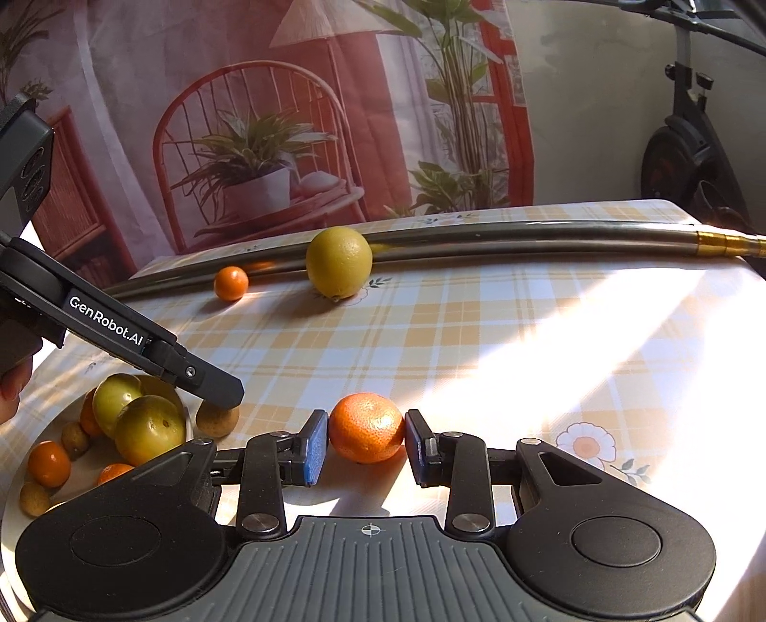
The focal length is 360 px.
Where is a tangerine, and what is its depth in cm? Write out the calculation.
Position in the image: (366, 428)
Opposite edges: (366, 392), (366, 464)
Size in the image = 464 - 392 = 72 px
True size: about 3.0 cm
Distance from the camera = focal length * true size / size in the image = 360 * 3.0 / 72 = 15.0 cm
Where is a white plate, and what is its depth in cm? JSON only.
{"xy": [79, 483], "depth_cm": 18.1}
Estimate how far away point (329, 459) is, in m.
0.17
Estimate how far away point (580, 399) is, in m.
0.16
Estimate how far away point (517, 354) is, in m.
0.20
